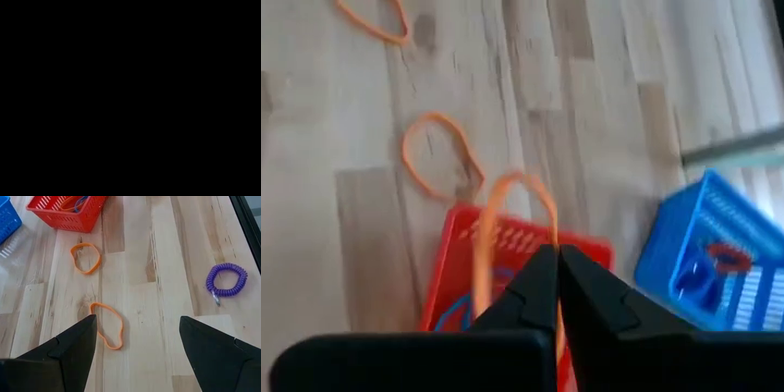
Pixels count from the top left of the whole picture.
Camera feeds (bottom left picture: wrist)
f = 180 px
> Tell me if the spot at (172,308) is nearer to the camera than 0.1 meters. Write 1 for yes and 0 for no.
0
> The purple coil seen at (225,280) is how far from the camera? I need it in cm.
About 24.5 centimeters from the camera.
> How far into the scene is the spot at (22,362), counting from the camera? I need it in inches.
Depth: 1.6 inches.
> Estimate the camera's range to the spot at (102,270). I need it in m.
Roughly 0.283 meters.
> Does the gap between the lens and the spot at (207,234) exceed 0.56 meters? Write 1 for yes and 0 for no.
0
